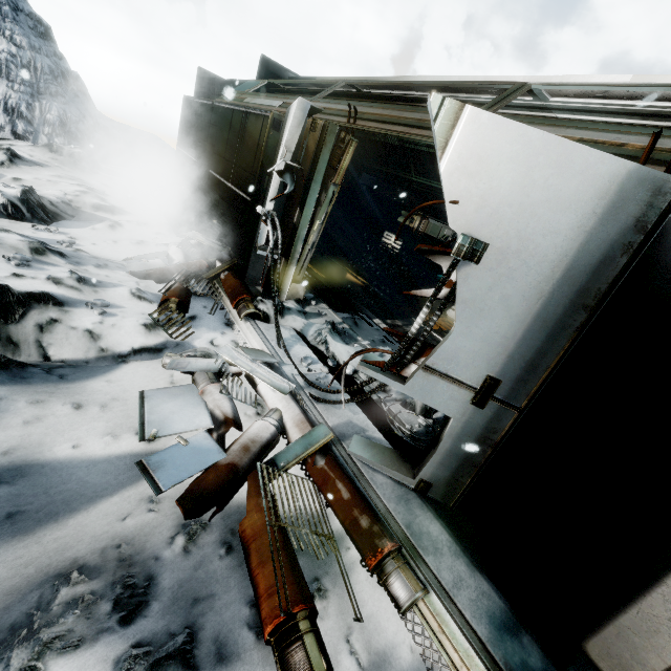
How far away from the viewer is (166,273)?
526cm

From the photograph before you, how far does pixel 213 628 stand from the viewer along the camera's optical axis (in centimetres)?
174

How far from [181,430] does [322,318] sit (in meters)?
3.30

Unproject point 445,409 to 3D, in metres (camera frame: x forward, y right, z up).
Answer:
(2.58, 0.84, -0.57)

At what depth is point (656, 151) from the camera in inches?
87.4

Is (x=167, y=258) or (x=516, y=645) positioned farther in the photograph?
(x=167, y=258)

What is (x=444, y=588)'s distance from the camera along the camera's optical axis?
223 centimetres

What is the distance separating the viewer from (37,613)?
4.91ft

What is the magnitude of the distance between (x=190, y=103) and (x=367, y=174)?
25.9 feet

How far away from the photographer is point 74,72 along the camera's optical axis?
1237 centimetres

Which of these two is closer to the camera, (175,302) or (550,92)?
(175,302)

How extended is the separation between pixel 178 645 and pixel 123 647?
23 centimetres

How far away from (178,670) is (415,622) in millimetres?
1418

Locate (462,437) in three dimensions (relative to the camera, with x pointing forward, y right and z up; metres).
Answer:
(2.62, 0.99, -0.80)

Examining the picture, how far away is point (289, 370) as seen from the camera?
3900 mm

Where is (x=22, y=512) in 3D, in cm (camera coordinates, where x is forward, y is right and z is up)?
(209, -195, -110)

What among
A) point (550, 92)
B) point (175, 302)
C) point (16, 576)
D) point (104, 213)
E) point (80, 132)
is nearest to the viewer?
point (16, 576)

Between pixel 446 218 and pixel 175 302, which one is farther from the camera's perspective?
pixel 446 218

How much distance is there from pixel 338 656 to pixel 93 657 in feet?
3.99

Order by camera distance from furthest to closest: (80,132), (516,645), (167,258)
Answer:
(80,132)
(167,258)
(516,645)

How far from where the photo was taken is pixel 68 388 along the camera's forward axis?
3113 millimetres

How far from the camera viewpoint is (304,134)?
5.07m

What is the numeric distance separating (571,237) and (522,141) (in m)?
0.64
